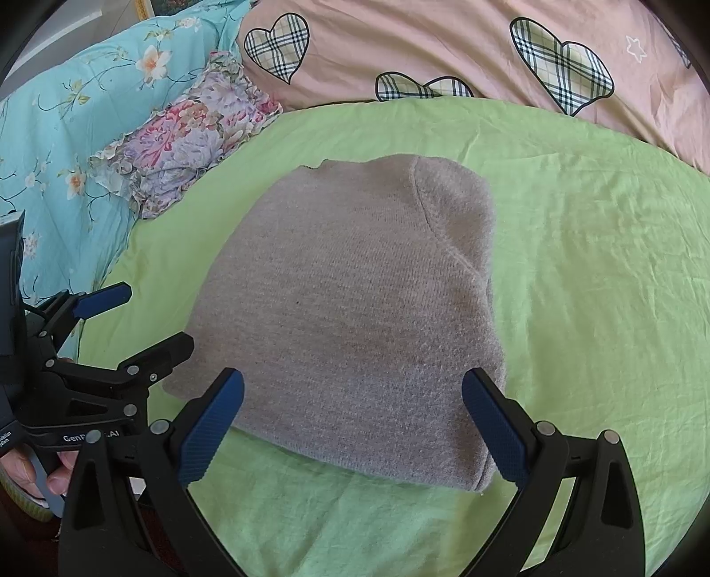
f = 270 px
How far does the camera sit from the surface at (425, 134)?
364 mm.
How far does the camera sit from the surface at (342, 126)?
442 mm.
How far does the camera sit from the surface at (163, 322)?
264 mm.
How far does the camera sit from the surface at (169, 175)?
462 mm.
How far does the camera sit from the surface at (553, 334)?
170 mm.
How far does the camera sit from the surface at (323, 156)?
397 mm.
how far is the surface at (281, 391) from the surface at (169, 175) in real life
571 mm.
distance from camera to the surface at (281, 391)?
151 mm.
